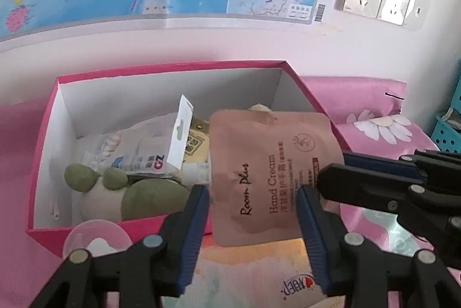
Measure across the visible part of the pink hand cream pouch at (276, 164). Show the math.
Actual size ≈ 7.3 cm
Endpoints: (276, 112), (277, 240)
Size in pixels = √((277 - 276)² + (240 - 112)²) = 128 px
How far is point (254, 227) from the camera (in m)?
0.125
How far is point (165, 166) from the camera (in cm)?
20.6
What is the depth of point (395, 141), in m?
0.420
